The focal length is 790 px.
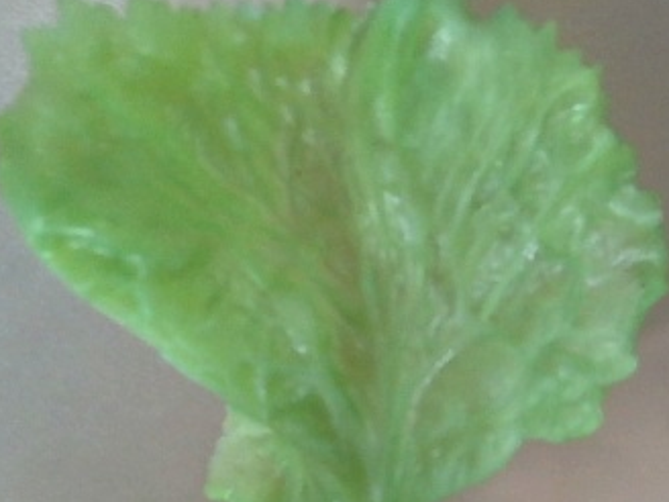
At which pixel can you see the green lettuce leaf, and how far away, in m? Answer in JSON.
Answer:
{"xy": [347, 294], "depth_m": 0.130}

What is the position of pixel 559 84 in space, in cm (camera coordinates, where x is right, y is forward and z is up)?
(3.8, 13.2, 2.8)

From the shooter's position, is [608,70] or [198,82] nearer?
[198,82]

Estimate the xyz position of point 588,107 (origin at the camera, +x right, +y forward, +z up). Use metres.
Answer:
(0.043, 0.132, 0.025)

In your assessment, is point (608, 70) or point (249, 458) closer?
point (249, 458)

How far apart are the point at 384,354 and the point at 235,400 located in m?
0.025

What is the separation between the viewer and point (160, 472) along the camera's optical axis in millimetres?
247

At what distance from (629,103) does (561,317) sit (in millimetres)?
58

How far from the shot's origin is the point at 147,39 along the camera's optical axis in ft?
0.453

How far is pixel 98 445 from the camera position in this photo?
24.4 centimetres

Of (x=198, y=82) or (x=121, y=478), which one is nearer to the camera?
(x=198, y=82)

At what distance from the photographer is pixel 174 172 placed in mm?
131

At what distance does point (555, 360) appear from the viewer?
13.9 centimetres

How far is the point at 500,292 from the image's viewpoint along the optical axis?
0.135 m

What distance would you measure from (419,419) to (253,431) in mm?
28

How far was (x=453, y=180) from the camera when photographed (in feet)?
0.433

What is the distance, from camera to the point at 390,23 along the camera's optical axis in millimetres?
132
